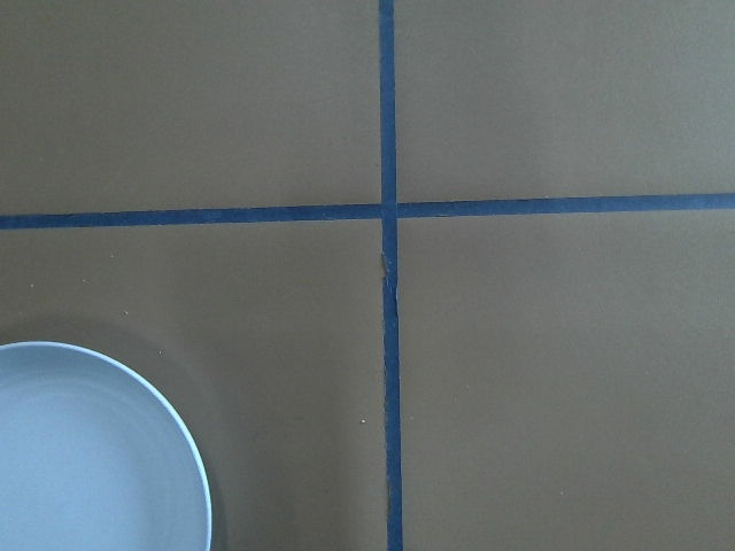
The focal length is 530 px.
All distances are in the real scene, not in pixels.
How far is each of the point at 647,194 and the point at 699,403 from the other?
141 millimetres

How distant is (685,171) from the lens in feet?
1.149

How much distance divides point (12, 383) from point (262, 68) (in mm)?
274

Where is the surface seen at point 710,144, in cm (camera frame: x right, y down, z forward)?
(22.5, -8.6, 35.0)

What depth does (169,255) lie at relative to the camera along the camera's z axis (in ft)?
1.202

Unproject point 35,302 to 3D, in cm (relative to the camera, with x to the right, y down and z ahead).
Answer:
(-23.4, 2.0, 37.1)

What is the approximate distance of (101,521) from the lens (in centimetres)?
35.9

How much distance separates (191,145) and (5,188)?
0.450 feet

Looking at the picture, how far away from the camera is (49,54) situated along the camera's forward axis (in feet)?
1.230

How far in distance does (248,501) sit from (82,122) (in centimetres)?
28.7

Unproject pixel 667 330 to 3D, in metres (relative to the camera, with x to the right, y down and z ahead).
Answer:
(0.196, 0.037, 0.348)

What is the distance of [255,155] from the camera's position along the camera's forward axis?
36.5 cm

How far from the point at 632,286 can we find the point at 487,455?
14.7 cm

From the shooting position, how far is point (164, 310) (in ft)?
1.200

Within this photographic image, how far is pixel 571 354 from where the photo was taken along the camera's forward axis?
0.350 m

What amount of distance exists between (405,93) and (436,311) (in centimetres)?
15.0

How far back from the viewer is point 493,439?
35.2cm

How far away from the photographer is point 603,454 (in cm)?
34.8
